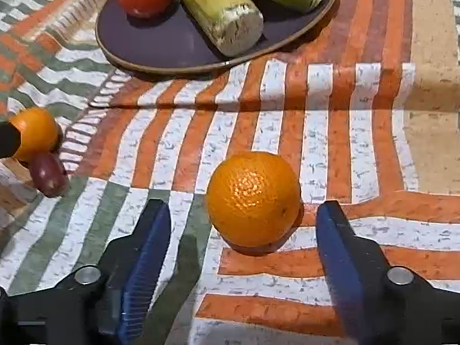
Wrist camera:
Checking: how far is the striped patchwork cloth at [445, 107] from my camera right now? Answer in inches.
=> 6.6in.
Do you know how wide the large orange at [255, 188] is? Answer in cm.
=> 3.6cm.
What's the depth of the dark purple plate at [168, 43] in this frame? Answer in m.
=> 0.242m.
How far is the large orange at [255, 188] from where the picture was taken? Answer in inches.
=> 4.9in.
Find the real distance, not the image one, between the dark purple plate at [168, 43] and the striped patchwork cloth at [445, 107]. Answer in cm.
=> 18.8cm.
